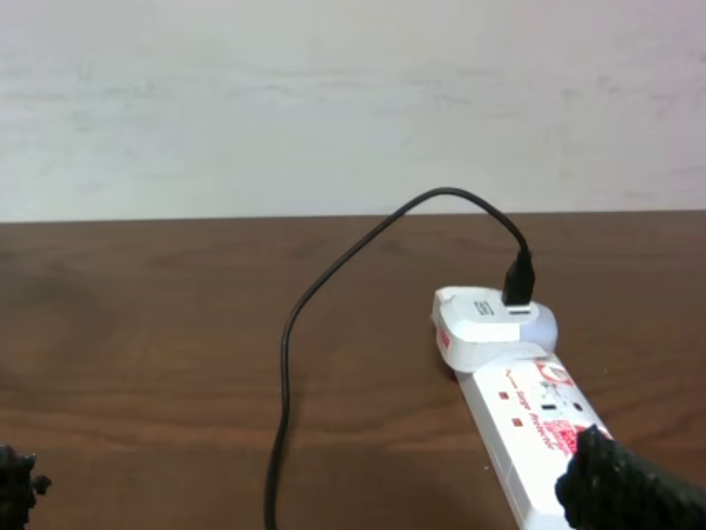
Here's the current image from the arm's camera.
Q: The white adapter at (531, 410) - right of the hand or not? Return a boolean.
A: True
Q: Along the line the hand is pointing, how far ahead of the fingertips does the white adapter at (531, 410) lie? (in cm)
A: 17.5 cm in the pointing direction.
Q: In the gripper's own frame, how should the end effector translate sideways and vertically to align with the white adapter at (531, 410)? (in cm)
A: The gripper should go 13.6 cm right and 11.0 cm down.
